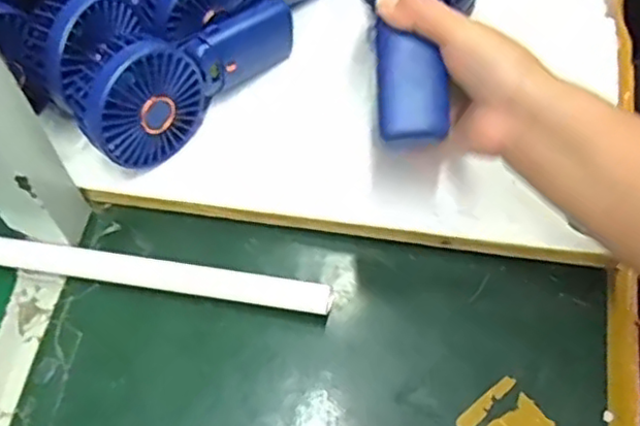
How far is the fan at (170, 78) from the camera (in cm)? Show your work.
Endpoints: (93, 145), (282, 2)
True size ≈ 17.0 cm
Apparent size = √((282 - 93)² + (145 - 2)²) = 237 px
Focal length ≈ 680 px
Distance = focal length × true size / apparent size = 680 × 17.0 / 237 = 48.8 cm
